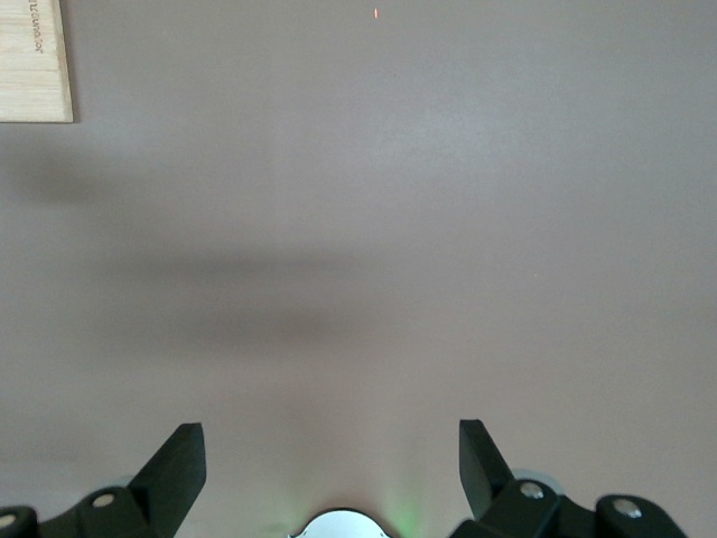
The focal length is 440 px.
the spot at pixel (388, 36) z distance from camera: 22.1 inches
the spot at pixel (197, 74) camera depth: 22.8 inches
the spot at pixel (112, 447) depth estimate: 27.4 inches
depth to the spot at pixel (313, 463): 27.1 inches
